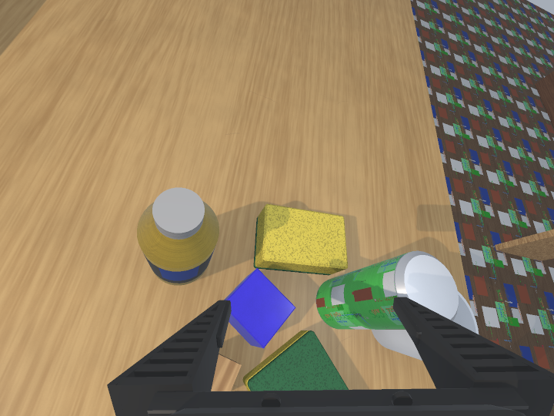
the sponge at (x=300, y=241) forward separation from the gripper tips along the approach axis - 144 millimeters
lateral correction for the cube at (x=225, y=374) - Left 59 millimeters
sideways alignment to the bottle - Left 76 millimeters
